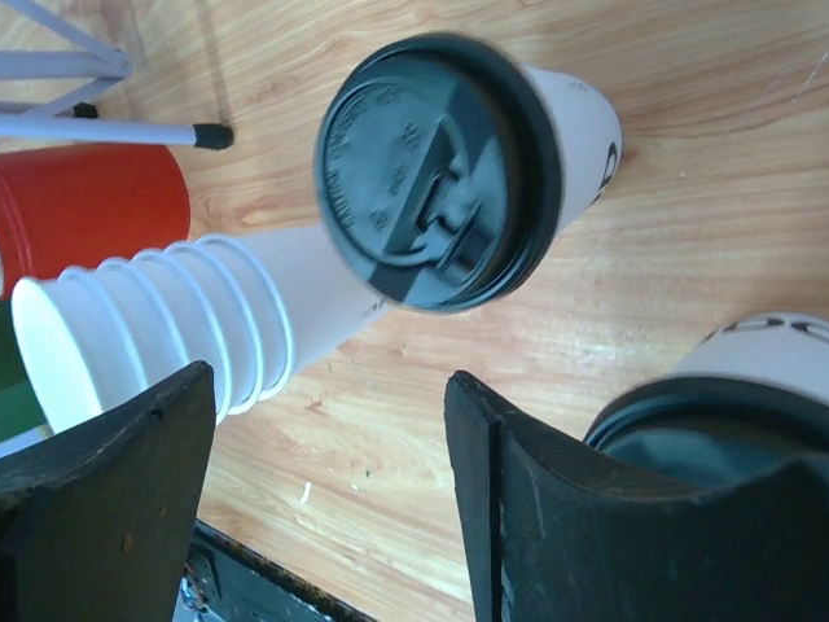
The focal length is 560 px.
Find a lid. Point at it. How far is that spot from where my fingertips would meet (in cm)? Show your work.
Where the fingertips would meet: pixel (328, 375), depth ≈ 14.9 cm
Lid: pixel (430, 214), depth ≈ 17.2 cm
Ahead = object depth - fingertip depth = 17.2 - 14.9 = 2.3 cm
Right of the fingertips ≈ 3.1 cm
Down from the fingertips ≈ -4.7 cm
Total distance = √(ahead² + right² + down²) = √(2.3² + 3.1² + (-4.7)²) = 6.1 cm
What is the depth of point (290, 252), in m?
0.279
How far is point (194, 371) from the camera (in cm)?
13.6
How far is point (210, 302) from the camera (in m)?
0.234
